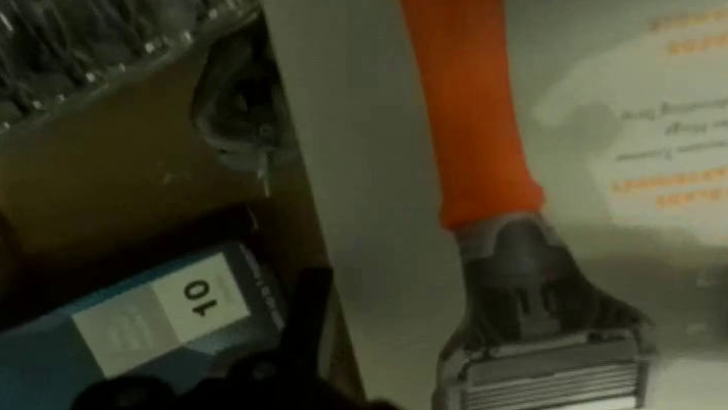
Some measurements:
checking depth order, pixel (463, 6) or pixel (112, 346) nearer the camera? Pixel (463, 6) is the nearer one.
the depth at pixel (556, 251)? 15.6cm from the camera.
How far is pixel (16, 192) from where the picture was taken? Around 20.1cm.
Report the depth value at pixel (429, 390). Looks like 17.5cm.
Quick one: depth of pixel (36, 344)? Maybe 17.6cm.
